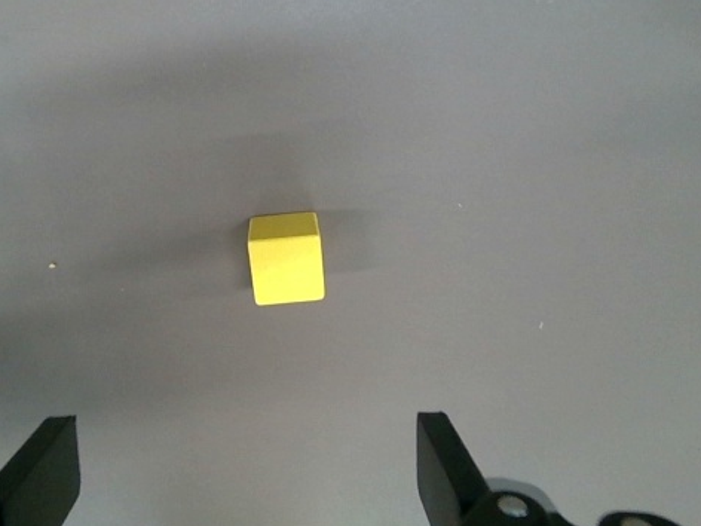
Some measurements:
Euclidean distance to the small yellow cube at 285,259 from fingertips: 23.0 cm
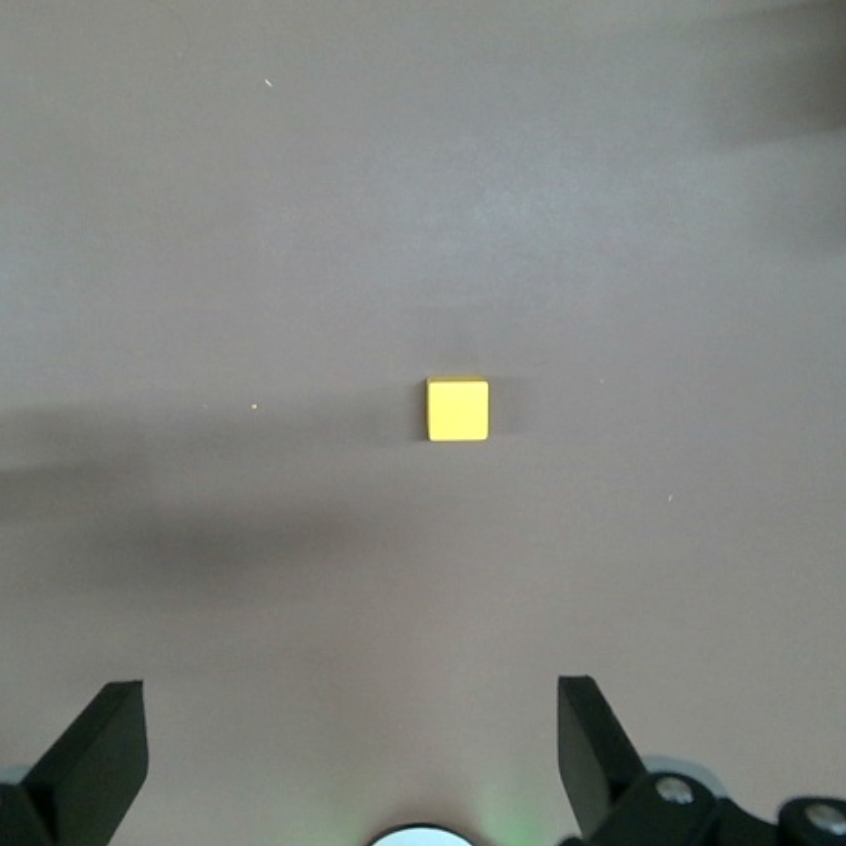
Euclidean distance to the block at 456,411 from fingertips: 43.6 cm
